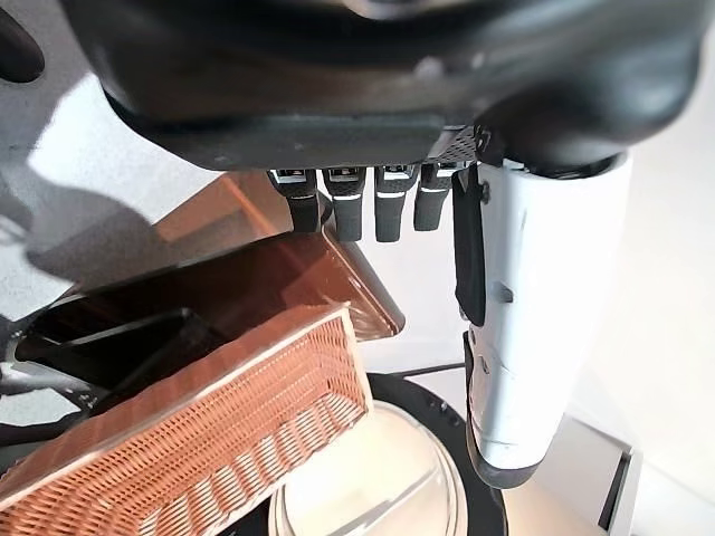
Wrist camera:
(1) Compared with the spot at pixel (158,181), is the spot at pixel (438,259) closer to the camera? (Y/N)
Solution: N
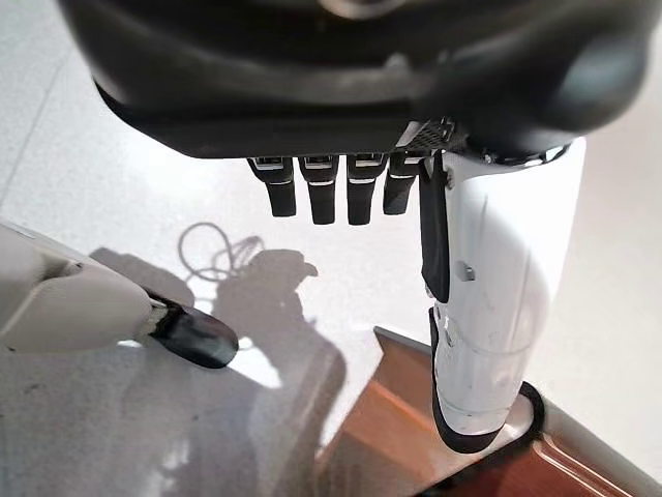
(2) Compared with the spot at pixel (176,297), is the spot at pixel (644,173) closer to the camera? (Y/N)
Solution: N
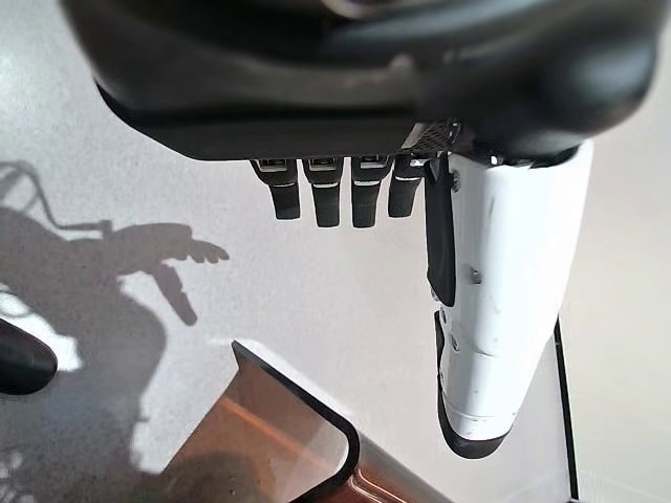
(3) Compared with the spot at pixel (186,383), is the spot at pixel (647,420) closer to the camera? (Y/N)
Solution: N
